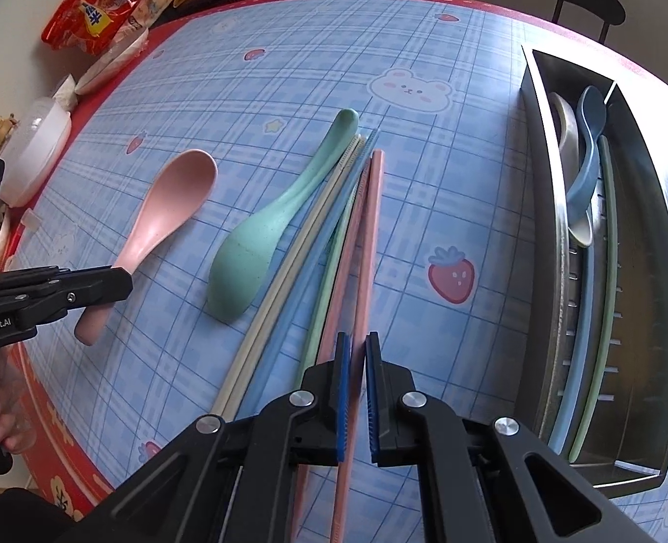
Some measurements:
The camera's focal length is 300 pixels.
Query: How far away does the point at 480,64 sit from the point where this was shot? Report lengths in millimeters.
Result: Around 200 mm.
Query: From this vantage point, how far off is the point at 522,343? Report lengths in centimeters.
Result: Maybe 13 cm.
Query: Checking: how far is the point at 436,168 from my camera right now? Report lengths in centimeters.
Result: It's 17 cm away.
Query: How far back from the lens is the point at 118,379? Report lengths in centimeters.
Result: Maybe 16 cm.
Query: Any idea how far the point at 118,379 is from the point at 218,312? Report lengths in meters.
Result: Somewhere around 0.10 m.
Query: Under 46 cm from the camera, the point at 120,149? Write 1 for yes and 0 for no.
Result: 1
